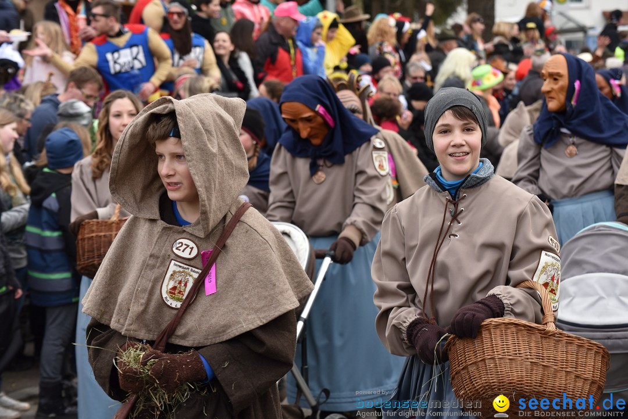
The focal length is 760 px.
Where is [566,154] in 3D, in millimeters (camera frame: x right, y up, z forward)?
(2008, 440, 6090)

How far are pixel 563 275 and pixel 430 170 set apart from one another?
3654mm

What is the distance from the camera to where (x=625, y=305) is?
4.46 meters

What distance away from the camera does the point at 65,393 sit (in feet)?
20.9

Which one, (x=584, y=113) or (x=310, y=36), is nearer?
(x=584, y=113)

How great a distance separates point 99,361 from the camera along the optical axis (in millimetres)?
3189

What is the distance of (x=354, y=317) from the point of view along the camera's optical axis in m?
5.70

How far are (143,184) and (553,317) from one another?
183 cm

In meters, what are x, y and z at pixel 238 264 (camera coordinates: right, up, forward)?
(-0.31, -0.23, 3.13)

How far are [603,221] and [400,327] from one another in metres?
3.15

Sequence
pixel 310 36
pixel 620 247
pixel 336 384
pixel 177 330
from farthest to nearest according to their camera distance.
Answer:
pixel 310 36, pixel 336 384, pixel 620 247, pixel 177 330

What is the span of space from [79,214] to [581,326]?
340cm

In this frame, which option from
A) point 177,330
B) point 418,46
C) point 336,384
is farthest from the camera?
point 418,46

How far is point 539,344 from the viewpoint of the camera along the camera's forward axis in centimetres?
282

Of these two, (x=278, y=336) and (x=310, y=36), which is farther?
(x=310, y=36)

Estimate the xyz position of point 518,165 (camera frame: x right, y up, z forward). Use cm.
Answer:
(174, 38, 650)

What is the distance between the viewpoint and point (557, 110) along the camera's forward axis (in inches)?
237

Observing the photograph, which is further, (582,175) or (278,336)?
(582,175)

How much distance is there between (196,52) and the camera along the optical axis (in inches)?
398

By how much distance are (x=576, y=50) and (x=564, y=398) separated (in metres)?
29.9

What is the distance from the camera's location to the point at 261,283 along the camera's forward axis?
3113 mm

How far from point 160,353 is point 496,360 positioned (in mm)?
1282

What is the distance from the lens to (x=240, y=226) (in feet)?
10.5
